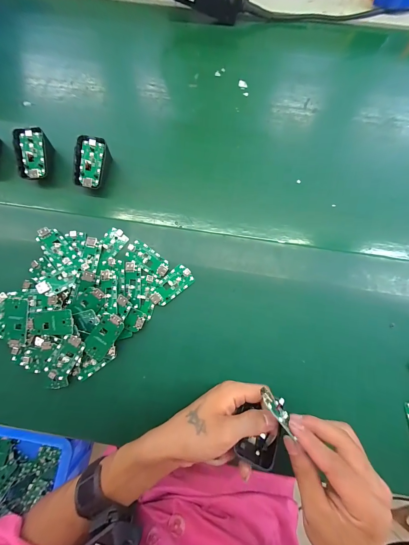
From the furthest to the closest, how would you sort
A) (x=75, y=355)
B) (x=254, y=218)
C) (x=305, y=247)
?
(x=254, y=218) > (x=305, y=247) > (x=75, y=355)

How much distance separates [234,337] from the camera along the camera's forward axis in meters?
0.346

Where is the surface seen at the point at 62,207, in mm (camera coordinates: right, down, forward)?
(-223, -102, 382)

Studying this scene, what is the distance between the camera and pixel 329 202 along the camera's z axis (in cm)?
48.0

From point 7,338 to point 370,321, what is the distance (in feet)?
1.588

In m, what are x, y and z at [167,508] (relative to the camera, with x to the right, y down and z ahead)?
(-0.049, 0.316, 0.325)

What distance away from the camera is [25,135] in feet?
1.134

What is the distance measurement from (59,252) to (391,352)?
1.535 ft

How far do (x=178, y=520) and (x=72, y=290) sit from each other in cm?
33.6

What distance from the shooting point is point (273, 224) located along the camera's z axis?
1.753 ft

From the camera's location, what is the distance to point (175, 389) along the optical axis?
319mm

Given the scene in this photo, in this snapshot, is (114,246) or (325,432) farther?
(114,246)

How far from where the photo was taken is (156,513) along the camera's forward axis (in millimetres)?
315

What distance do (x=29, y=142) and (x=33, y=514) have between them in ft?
1.529

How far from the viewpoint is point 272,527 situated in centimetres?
35.2

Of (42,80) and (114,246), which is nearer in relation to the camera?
(114,246)

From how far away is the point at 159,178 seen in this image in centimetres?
47.0

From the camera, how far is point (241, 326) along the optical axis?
0.347 meters

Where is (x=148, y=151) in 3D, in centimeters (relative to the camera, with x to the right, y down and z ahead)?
(-10.2, -22.0, 43.9)

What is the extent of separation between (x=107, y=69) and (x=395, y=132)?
47.7 cm

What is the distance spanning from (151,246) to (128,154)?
0.647 ft

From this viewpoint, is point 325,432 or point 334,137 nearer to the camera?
point 325,432

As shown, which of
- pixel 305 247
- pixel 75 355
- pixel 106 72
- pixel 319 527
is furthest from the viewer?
pixel 106 72
